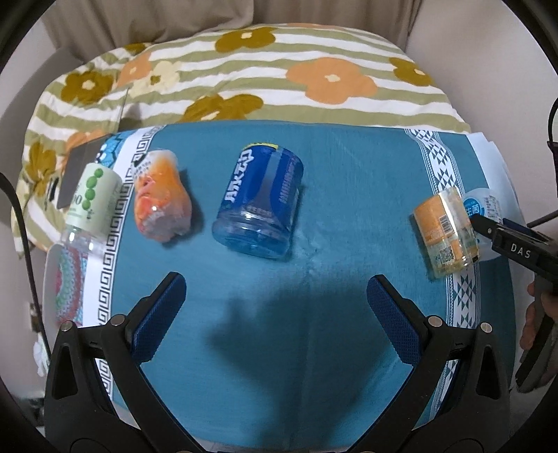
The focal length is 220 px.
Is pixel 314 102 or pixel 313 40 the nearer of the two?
pixel 314 102

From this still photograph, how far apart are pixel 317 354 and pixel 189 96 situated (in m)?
0.731

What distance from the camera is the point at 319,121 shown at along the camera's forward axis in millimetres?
498

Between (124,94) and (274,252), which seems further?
(124,94)

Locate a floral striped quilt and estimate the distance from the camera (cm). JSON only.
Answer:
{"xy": [279, 80], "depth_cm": 56.7}

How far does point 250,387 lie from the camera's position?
15.2 cm

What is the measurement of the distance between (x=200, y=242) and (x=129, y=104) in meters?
0.732

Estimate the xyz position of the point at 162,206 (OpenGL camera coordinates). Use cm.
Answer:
(-9.8, 0.6, -16.5)

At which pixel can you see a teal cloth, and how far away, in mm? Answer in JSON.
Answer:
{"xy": [314, 349], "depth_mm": 166}

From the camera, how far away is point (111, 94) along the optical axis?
2.095 feet

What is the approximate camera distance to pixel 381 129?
266 millimetres

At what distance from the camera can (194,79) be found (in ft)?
2.018

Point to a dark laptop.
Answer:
(80,168)

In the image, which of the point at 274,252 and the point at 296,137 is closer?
the point at 274,252

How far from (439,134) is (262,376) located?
16.53 inches

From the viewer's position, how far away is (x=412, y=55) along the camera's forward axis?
0.779 meters

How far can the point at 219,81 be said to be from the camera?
589mm

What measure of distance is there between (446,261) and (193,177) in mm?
285

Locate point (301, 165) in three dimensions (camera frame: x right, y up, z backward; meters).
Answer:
(0.021, 0.043, -0.190)

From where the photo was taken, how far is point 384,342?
0.162 m
